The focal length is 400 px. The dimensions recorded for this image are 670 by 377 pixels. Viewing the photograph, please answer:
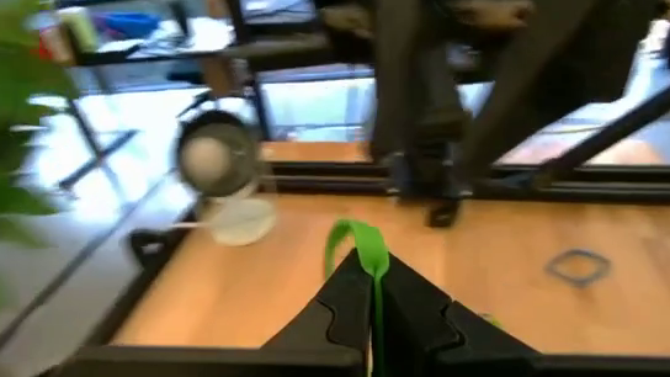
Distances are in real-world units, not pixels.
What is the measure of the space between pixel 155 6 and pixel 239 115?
7.975 ft

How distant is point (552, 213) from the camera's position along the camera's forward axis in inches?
22.16

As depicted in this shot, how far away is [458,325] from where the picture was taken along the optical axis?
0.065 m

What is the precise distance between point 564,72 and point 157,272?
0.550 meters

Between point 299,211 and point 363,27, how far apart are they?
451 millimetres

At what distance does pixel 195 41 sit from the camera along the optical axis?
6.374ft

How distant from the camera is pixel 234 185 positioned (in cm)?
49.6

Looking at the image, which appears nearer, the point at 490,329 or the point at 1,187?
the point at 490,329

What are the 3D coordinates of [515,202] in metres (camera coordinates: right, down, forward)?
(0.263, 0.021, 0.592)

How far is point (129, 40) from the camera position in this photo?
7.086 ft

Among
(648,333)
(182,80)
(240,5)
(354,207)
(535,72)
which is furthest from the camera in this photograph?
(182,80)

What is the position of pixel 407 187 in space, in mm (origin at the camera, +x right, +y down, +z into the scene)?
(110, -1, 620)

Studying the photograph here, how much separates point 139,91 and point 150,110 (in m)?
0.340

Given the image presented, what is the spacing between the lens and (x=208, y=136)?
50.2 cm

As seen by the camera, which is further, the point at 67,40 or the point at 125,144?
the point at 125,144

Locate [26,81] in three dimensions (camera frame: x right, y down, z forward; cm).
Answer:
(-13.9, -4.8, 17.3)

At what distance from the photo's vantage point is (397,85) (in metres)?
0.147

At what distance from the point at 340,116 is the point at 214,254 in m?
2.220

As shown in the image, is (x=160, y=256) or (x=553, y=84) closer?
(x=553, y=84)

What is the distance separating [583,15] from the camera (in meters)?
0.121

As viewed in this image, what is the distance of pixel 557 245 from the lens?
515 millimetres

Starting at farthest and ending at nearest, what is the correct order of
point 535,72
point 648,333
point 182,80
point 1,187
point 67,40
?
point 182,80, point 67,40, point 648,333, point 1,187, point 535,72
